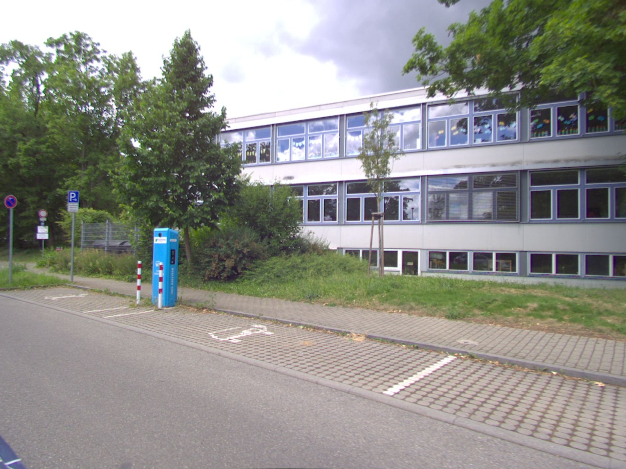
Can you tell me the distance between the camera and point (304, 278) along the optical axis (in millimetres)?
11918

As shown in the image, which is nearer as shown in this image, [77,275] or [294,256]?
[294,256]

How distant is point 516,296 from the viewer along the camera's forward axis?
28.0 feet

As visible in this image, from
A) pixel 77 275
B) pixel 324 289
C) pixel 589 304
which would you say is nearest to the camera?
pixel 589 304

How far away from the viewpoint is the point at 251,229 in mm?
12978

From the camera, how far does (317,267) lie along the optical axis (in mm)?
12885

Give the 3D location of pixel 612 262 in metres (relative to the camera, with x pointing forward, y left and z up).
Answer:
(21.32, -15.61, -1.45)

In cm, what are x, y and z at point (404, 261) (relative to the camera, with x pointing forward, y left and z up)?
(2914, -669, -194)

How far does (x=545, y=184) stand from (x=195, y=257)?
2106 centimetres

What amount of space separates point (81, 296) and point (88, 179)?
22522 mm

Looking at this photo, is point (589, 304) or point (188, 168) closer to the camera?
point (589, 304)

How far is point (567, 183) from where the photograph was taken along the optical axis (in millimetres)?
23288

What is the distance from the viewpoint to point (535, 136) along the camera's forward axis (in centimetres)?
1956

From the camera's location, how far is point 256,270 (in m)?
12.2

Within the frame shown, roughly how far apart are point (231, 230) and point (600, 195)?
23.0 m

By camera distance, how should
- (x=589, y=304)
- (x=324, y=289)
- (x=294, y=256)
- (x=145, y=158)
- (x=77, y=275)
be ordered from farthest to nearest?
(x=77, y=275) > (x=294, y=256) > (x=145, y=158) > (x=324, y=289) > (x=589, y=304)

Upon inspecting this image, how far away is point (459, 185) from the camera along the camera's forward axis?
23.7 meters

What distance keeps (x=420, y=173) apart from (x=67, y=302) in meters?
17.4

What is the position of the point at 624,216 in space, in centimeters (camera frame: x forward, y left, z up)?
(2064, -1566, 90)

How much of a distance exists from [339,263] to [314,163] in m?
11.2

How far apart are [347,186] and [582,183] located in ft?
43.3

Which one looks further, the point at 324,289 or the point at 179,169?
the point at 179,169

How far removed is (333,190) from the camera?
87.3 ft
